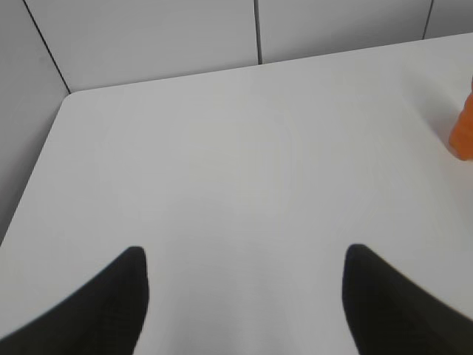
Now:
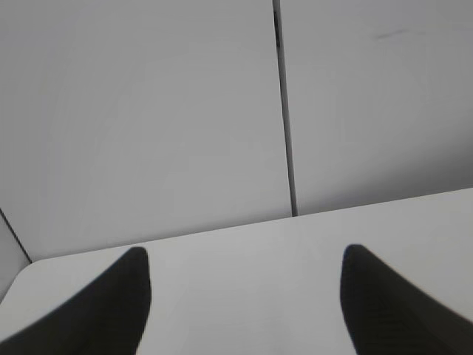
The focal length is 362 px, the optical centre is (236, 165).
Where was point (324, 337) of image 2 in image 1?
[268, 114]
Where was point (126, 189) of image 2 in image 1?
[138, 35]
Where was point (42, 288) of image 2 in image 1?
[84, 102]
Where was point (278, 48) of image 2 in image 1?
out of view
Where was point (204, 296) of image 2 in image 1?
[196, 100]
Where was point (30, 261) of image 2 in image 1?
[69, 91]
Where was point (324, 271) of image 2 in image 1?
[274, 87]
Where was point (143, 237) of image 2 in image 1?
[151, 76]
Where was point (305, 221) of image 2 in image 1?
[266, 62]
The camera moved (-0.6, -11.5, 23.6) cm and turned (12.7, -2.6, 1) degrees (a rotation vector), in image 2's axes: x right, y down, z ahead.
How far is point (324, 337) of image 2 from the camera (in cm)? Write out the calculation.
In image 1: (268, 114)
Lens distortion: small
With the camera's turn undone = (268, 114) rotated by (-12.7, 2.6, -1) degrees = (284, 194)
Shift in y = 194 - 337 = -143 px
Pixels from centre = 194 - 165 = 29 px
Depth = (focal length * move down - pixels from centre * move ahead) / shift = (362 * (-11.5) - 29 * 23.6) / (-143) = (-4163 - 684.4) / (-143) = -4847.4 / (-143) = 33.9 cm
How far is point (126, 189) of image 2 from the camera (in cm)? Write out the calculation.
In image 1: (138, 35)
Lens distortion: small
With the camera's turn undone = (138, 35) rotated by (-12.7, 2.6, -1) degrees = (159, 123)
Shift in y = 123 - 189 = -66 px
Pixels from centre = 123 - 165 = -42 px
Depth = (focal length * move down - pixels from centre * move ahead) / shift = (362 * (-11.5) - (-42) * 23.6) / (-66) = (-4163 - (-991.2)) / (-66) = -3171.8 / (-66) = 48.1 cm
